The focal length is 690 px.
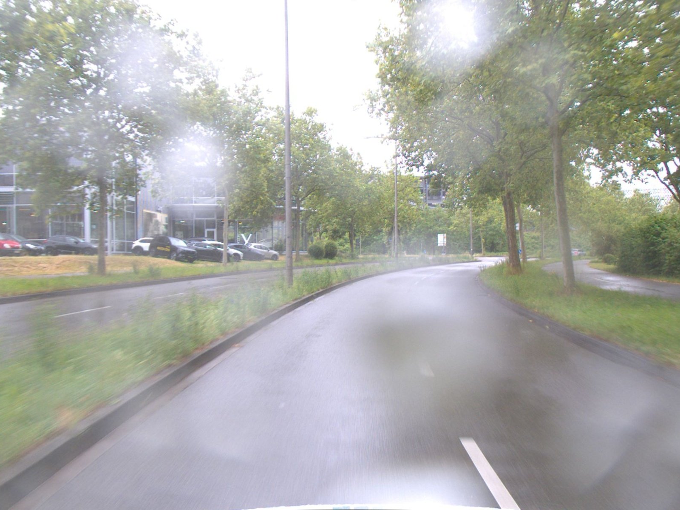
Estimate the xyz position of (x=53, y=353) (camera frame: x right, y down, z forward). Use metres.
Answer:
(-2.95, 0.97, 7.12)

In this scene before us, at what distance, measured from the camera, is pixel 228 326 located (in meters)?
11.3

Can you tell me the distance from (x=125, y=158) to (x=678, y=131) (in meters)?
22.4

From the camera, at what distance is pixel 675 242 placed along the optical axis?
3123 centimetres

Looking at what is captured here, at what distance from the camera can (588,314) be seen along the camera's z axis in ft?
45.6

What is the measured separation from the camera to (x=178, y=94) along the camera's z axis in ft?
97.2

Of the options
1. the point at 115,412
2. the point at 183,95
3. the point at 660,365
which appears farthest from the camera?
the point at 183,95

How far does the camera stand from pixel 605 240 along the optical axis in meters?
64.3

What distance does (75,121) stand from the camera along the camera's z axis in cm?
2568

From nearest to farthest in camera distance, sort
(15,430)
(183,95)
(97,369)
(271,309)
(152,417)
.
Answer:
(15,430) → (152,417) → (97,369) → (271,309) → (183,95)

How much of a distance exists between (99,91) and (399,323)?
1860cm

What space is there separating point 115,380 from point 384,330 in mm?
7488

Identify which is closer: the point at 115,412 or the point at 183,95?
the point at 115,412

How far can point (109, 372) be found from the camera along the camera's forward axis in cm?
673

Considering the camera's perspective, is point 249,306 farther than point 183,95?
No

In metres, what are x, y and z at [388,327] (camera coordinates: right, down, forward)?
(0.98, 1.40, 13.79)

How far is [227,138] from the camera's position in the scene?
1663 inches

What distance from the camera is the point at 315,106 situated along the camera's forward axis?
58402 mm

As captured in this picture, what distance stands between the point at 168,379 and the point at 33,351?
1467 millimetres

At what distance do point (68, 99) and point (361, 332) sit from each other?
1971 cm

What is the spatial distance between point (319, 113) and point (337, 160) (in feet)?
13.5

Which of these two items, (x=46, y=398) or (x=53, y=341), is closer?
(x=46, y=398)

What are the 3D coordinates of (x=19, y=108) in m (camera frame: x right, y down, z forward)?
(-12.54, -5.47, 27.05)
